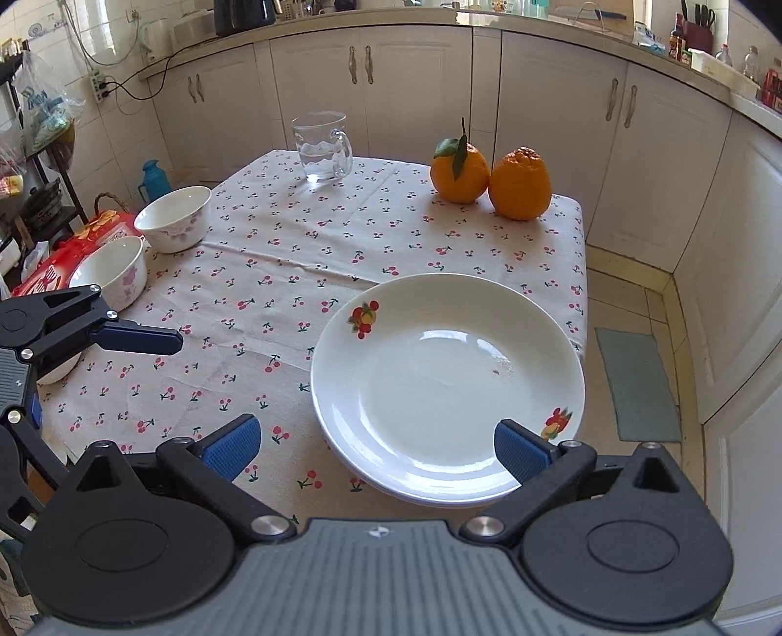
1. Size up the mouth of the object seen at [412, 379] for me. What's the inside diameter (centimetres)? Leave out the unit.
17.2
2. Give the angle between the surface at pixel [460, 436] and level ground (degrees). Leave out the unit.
1
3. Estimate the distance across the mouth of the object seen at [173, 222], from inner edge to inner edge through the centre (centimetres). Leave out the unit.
10.2
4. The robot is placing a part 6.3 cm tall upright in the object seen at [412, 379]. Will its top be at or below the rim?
no
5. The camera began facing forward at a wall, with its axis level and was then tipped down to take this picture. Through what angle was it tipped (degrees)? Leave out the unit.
47
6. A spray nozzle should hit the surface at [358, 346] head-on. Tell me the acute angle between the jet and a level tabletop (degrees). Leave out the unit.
33
